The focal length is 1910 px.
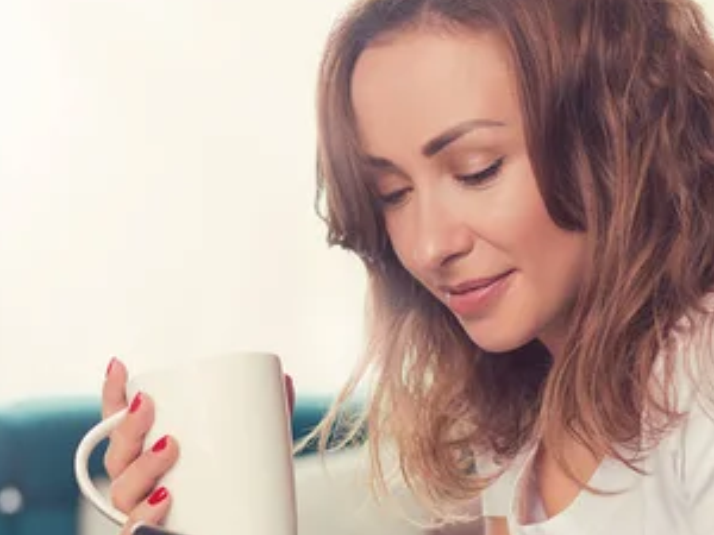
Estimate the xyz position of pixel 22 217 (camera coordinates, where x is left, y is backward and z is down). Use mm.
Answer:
(628, -3591, -94)

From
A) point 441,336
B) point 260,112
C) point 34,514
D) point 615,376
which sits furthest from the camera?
point 260,112

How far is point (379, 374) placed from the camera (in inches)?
67.4

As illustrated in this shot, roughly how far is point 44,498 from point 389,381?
156 centimetres

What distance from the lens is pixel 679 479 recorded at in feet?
4.35

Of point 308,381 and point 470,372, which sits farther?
point 308,381

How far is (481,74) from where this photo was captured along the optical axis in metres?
1.37

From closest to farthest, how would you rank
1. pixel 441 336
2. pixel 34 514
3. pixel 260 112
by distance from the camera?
pixel 441 336, pixel 34 514, pixel 260 112

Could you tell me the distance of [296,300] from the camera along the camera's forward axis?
3.70m

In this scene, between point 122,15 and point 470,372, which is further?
point 122,15

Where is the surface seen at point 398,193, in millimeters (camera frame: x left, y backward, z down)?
(-31, -1434, -55)

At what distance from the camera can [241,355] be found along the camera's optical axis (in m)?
1.27

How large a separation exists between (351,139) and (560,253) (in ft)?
0.60

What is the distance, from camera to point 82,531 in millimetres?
3095

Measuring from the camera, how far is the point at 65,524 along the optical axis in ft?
10.3

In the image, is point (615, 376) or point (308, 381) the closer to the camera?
point (615, 376)

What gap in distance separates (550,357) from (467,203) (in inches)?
12.8

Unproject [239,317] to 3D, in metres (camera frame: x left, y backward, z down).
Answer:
(0.23, -3.67, 0.10)

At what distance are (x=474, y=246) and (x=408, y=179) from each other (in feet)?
0.24

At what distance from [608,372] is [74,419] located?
191 centimetres

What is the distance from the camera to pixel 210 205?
3668mm

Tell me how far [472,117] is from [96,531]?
1.83 metres

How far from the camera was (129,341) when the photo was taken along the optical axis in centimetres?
362
